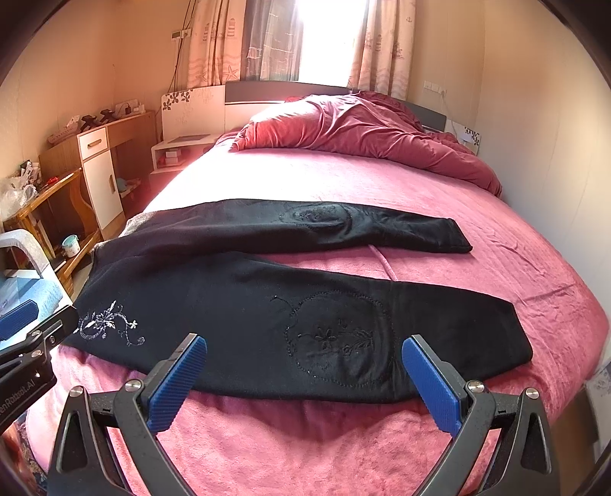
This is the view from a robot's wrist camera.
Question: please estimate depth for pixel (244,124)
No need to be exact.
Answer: That's 149 cm.

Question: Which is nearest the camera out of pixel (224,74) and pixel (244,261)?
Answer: Pixel (244,261) is in front.

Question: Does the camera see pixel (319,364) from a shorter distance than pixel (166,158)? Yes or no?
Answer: yes

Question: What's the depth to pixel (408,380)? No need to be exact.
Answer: Roughly 23 cm.

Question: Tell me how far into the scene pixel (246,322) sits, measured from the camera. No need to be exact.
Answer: I'd estimate 28 cm.

